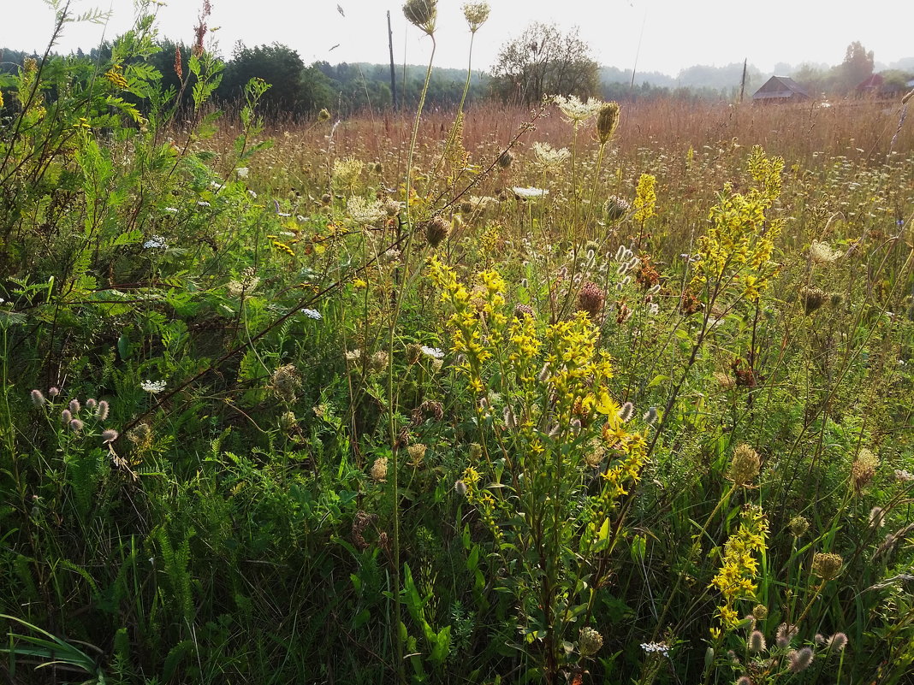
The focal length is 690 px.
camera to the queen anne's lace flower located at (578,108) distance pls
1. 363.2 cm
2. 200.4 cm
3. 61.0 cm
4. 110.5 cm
4. 110.5 cm

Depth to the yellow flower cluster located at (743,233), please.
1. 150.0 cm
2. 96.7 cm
2. 96.7 cm

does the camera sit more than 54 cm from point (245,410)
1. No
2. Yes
2. Yes

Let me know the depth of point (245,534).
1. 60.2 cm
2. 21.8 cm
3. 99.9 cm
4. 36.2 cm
3. 99.9 cm

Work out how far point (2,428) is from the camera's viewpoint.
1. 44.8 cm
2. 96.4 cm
2. 96.4 cm

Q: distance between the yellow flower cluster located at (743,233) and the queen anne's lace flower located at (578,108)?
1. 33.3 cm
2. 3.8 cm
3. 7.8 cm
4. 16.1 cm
1. 33.3 cm

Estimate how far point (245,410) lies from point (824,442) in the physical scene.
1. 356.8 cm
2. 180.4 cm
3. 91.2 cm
3. 91.2 cm

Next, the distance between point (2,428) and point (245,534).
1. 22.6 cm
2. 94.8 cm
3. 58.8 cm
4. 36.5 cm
4. 36.5 cm

